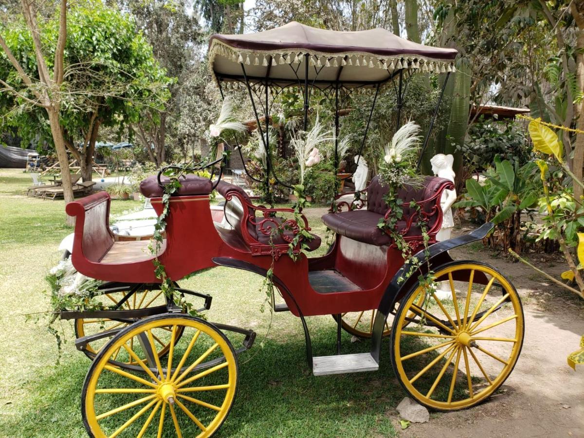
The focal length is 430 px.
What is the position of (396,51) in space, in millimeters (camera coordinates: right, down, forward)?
(719, -1150, 2916)

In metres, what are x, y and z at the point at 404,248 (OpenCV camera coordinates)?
(0.76, 0.20, 2.88)

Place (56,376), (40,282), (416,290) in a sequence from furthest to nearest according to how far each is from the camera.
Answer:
(40,282), (56,376), (416,290)

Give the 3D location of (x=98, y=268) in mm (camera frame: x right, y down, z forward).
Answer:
(-1110, 283, 2434)

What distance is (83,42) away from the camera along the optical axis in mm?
11039

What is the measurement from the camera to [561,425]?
2.79m

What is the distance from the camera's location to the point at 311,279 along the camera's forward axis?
3463 millimetres

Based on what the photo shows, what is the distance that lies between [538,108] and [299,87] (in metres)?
4.14

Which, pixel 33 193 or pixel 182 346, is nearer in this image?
pixel 182 346

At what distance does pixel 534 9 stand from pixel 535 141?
9.71ft

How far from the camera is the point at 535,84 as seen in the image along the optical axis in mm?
5715

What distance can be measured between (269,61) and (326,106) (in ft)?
17.2

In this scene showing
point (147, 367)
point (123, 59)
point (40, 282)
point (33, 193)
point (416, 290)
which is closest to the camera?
point (147, 367)

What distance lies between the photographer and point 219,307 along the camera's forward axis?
16.5 feet

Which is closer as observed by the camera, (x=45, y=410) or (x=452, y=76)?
(x=45, y=410)

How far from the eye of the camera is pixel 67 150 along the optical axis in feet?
57.9

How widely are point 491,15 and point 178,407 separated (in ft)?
22.8

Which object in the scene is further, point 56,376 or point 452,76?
point 452,76

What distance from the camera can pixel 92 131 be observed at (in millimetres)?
13469

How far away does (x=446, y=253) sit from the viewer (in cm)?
301

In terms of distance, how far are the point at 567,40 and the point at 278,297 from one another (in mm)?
7324

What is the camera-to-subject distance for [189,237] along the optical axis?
8.50 ft

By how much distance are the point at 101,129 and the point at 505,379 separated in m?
28.0
